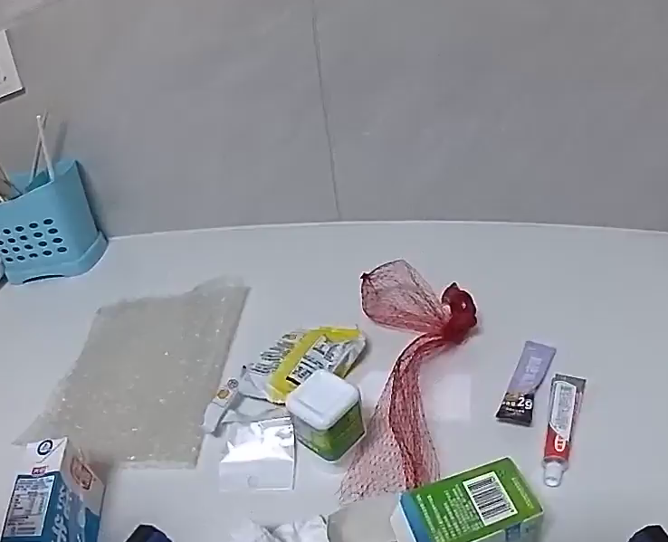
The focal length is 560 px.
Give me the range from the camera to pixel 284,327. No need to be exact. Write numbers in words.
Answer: Fifty-three centimetres.
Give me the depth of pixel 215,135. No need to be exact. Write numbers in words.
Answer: Sixty-three centimetres.
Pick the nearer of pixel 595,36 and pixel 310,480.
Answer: Pixel 310,480.
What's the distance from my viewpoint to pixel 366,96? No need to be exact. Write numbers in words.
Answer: Fifty-seven centimetres.
